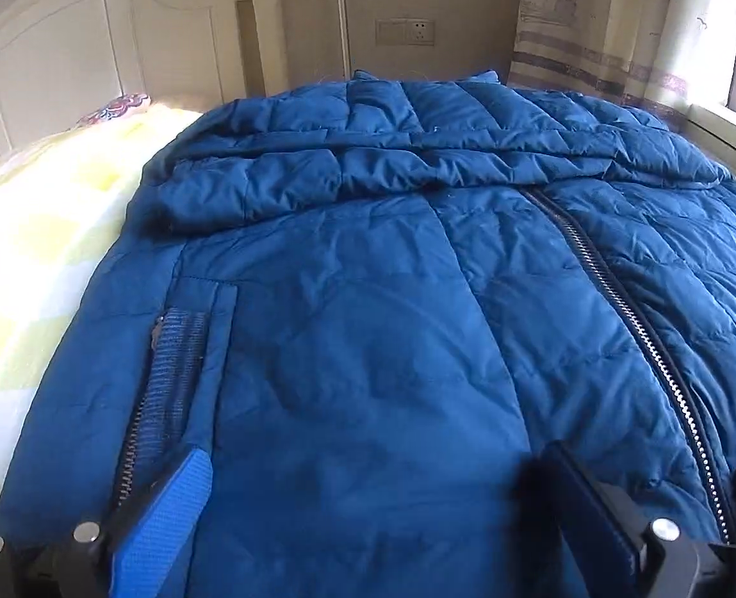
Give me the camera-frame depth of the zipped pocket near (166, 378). 133 mm
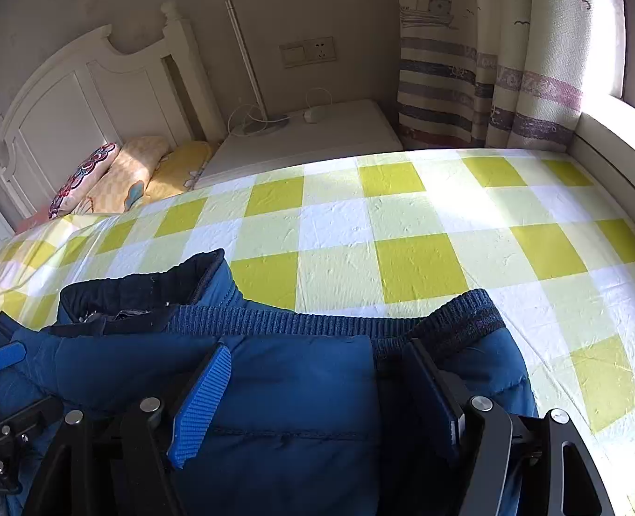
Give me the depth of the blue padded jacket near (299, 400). 103 mm
